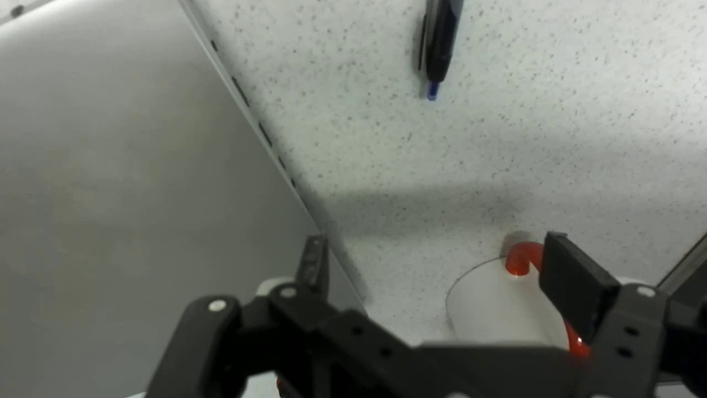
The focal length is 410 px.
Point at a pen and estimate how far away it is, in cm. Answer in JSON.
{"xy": [442, 43], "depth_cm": 17.2}
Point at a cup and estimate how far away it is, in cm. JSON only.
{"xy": [502, 304], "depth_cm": 25.7}
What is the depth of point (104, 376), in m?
0.278
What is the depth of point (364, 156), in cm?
21.5
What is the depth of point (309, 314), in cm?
10.6
